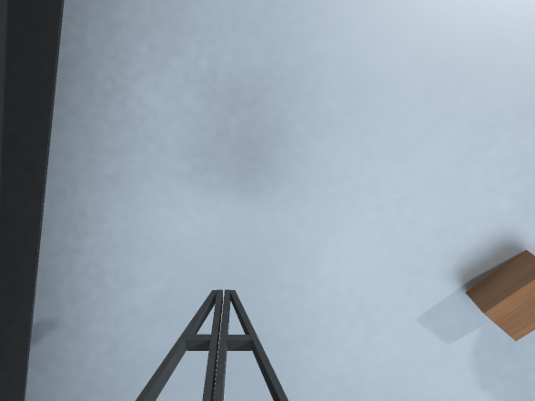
Camera view: the block left or right of the gripper?
right

how far to the spot at <26, 376> from the fingertips
Answer in cm. A rough figure will do.
18 centimetres

The gripper tips — how far from the spot at <35, 326> (cm)? A rough figure will do.
14 centimetres

Is the spot at <198, 257> on the gripper's right or left side?
left

How far is the block displaced vertically from the end effector's aim, in the end effector frame (cm)? A rough figure will do.
4 centimetres down

tcp to the block along the approach axis, how far
Answer in cm. A rough figure will do.
4 centimetres

